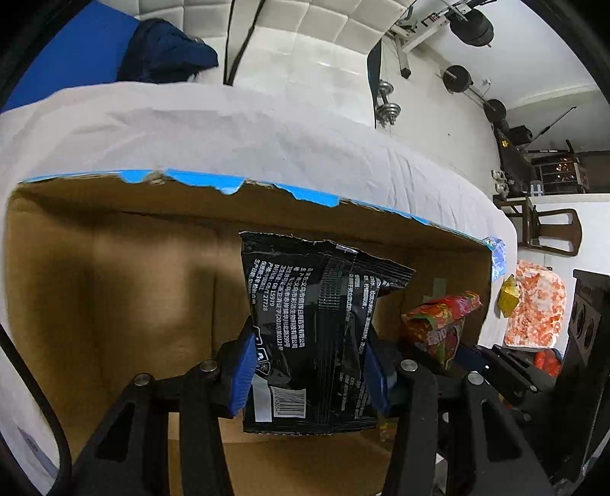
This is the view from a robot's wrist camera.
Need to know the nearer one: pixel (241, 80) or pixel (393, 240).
pixel (393, 240)
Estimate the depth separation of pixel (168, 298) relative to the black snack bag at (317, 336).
~6.1 centimeters
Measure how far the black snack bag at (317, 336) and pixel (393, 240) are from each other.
~12.8 centimeters
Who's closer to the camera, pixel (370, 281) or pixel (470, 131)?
pixel (370, 281)
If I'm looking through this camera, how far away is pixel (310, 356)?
~10.7 centimeters
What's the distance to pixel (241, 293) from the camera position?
~18.7 centimeters
